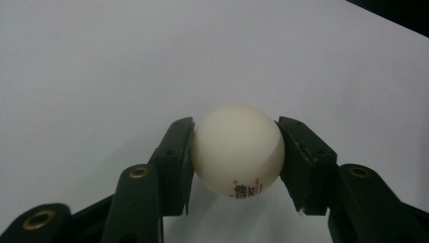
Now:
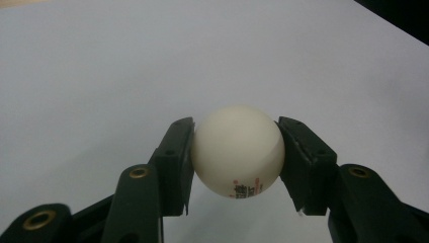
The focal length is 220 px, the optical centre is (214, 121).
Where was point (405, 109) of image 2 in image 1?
[370, 141]
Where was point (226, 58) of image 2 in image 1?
[30, 124]
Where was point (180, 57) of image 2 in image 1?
out of view
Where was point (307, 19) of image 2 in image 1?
[210, 12]
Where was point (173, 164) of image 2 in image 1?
on the gripper
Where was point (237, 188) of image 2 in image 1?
on the gripper
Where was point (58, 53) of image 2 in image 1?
out of view
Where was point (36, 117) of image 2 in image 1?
out of view
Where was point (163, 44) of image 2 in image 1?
out of view
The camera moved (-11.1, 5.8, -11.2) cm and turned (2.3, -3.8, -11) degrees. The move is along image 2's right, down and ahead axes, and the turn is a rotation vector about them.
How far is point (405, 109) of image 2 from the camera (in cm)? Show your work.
In image 1: (370, 141)
Lens distortion: small
Corrected for the turn = (370, 141) rotated by (-2.3, 3.8, 11) degrees = (386, 184)
Shift in y = 184 - 109 = 75 px
Pixels from centre = 184 - 121 = 63 px
Depth = (focal length * move down - pixels from centre * move ahead) / shift = (220 * 5.8 - 63 * (-11.2)) / 75 = (1276 - (-705.6)) / 75 = 1981.6 / 75 = 26.4 cm
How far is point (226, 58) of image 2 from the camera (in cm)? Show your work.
In image 1: (30, 124)
Lens distortion: small
Corrected for the turn = (30, 124) rotated by (-2.3, 3.8, 11) degrees = (56, 100)
Shift in x = 56 - 226 = -170 px
Pixels from centre = 56 - 214 = -158 px
Depth = (focal length * move right - pixels from centre * move ahead) / shift = (220 * (-11.1) - (-158) * (-11.2)) / (-170) = (-2442 - 1769.6) / (-170) = -4211.6 / (-170) = 24.8 cm
